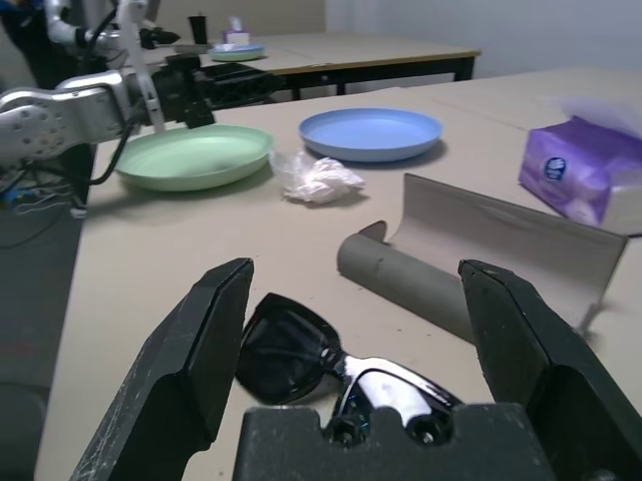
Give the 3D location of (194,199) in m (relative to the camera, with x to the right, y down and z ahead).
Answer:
(-0.124, -0.038, 0.391)

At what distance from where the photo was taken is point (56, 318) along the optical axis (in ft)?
4.360

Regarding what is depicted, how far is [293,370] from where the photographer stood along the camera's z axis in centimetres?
19.6

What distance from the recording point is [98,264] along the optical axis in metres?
0.296

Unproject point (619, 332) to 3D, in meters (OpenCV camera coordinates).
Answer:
(0.178, 0.056, 0.231)

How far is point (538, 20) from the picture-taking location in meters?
1.528

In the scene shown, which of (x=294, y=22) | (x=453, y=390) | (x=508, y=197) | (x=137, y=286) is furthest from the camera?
(x=294, y=22)

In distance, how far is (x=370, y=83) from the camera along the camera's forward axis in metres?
1.504

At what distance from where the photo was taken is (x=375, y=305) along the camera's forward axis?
255 millimetres

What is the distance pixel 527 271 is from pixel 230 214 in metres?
0.247

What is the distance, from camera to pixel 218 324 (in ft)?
0.313

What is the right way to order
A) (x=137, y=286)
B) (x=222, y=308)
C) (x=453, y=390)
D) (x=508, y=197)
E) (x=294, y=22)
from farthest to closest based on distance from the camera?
(x=294, y=22) → (x=508, y=197) → (x=137, y=286) → (x=453, y=390) → (x=222, y=308)

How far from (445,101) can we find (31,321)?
1.450 m

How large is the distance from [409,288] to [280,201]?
0.180 meters

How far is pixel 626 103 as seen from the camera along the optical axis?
27.49 inches

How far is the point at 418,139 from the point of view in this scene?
514 millimetres

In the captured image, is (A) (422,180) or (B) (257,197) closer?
(A) (422,180)

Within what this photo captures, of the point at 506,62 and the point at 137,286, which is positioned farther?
the point at 506,62

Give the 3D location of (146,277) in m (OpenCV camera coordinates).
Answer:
(-0.124, 0.028, 0.282)

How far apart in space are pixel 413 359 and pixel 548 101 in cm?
69.8

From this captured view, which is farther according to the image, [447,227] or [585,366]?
[447,227]

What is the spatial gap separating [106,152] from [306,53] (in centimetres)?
109.0

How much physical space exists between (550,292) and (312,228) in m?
0.183
